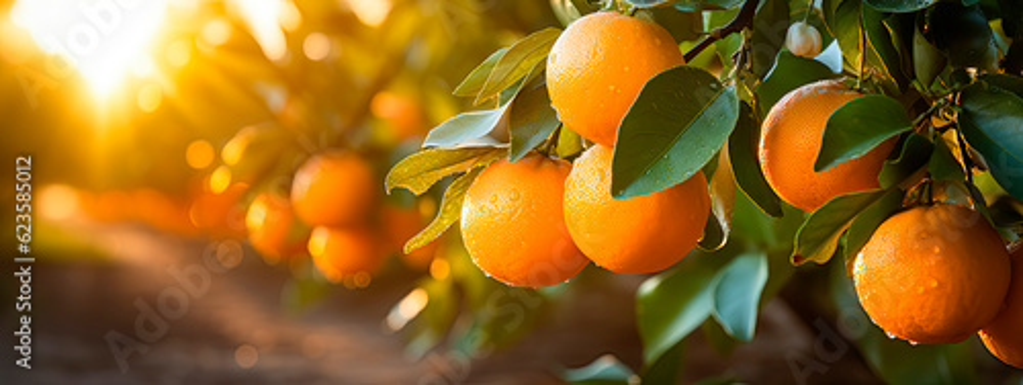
- Which one is deeper in the image, the green leaf at (672, 132) or the blurred orange at (275, 228)?
Options: the blurred orange | the green leaf
- the blurred orange
- Pixel (944, 326) and pixel (269, 226): which of them is farther from the lens?
Options: pixel (269, 226) | pixel (944, 326)
- pixel (269, 226)
- Along the viewing direction, how far away is the orange at (933, 275)?
Options: 36.1 centimeters | 69.9 centimeters
- 69.9 centimeters
- Let me check the distance from the blurred orange at (275, 228) to the green leaf at (672, 132).
Options: 86.5 centimeters | 55.6 centimeters | 35.7 centimeters
- 86.5 centimeters
- Depth check: which is nearer the camera, pixel (277, 195) or pixel (966, 103)?
Options: pixel (277, 195) | pixel (966, 103)
- pixel (966, 103)
- I want to know how far pixel (966, 103) is from the orange at (933, 275).
Options: 4.9 centimeters | 16.3 centimeters | 9.0 centimeters | 2.7 centimeters
- 9.0 centimeters
- How far is pixel (277, 195) away from pixel (269, 226)?
Options: 1.9 centimeters | 2.9 centimeters | 4.5 centimeters
- 4.5 centimeters
